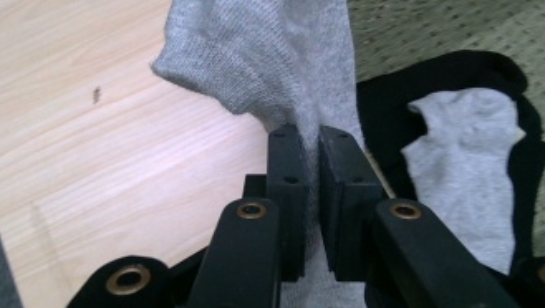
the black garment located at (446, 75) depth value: 293mm
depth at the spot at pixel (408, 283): 60mm
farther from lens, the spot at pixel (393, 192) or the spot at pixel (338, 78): The spot at pixel (393, 192)
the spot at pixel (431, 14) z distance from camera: 325mm
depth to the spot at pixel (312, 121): 119mm
